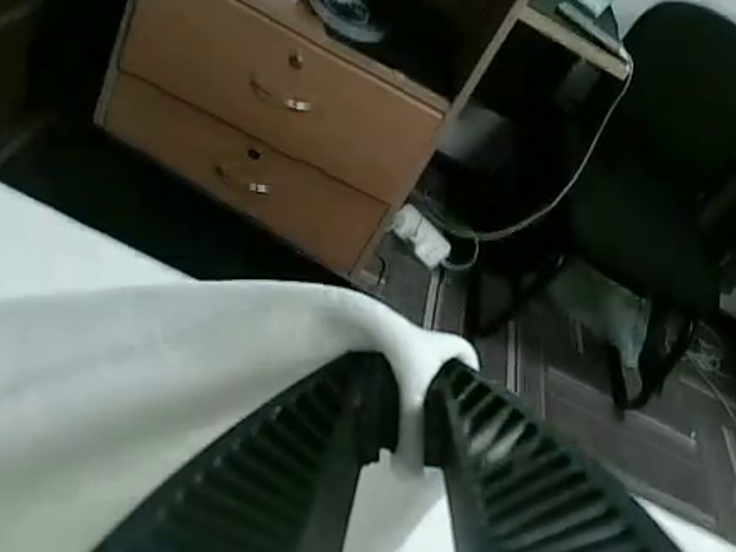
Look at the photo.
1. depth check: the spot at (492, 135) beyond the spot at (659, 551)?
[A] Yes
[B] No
[A] Yes
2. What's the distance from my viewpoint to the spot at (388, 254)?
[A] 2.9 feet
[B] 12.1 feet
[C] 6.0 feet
[C] 6.0 feet
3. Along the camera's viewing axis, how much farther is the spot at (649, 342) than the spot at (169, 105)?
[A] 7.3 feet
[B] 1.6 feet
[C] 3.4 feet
[B] 1.6 feet
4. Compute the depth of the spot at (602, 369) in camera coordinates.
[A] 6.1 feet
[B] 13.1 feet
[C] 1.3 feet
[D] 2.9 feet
[A] 6.1 feet
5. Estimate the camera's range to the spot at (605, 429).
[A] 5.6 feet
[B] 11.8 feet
[A] 5.6 feet
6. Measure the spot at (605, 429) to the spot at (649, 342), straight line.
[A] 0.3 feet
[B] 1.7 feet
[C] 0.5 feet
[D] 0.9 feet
[D] 0.9 feet
